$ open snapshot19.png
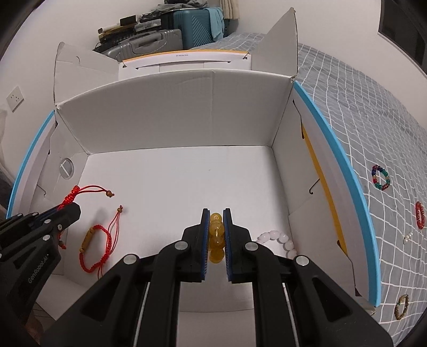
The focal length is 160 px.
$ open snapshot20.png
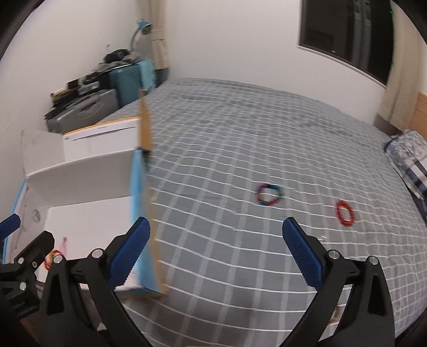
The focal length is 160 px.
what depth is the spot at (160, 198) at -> Around 34.2 cm
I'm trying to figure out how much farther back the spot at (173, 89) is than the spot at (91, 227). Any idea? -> Around 70.6 cm
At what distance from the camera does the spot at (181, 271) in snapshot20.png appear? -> Around 23.3 cm
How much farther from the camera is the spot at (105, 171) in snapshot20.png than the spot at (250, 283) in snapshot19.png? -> 12.6 cm
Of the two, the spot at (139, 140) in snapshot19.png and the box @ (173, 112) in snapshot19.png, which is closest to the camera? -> The box @ (173, 112) in snapshot19.png
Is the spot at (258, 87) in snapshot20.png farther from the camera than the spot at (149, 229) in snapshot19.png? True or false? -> True
